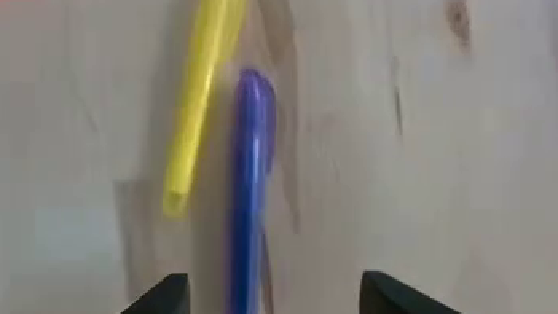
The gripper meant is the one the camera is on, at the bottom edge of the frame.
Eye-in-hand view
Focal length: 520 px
Quick one: depth of the purple marker? Roughly is fine.
167 millimeters

Give the lateral move that would center the gripper on the purple marker. Roughly is fine.
left 7 millimeters

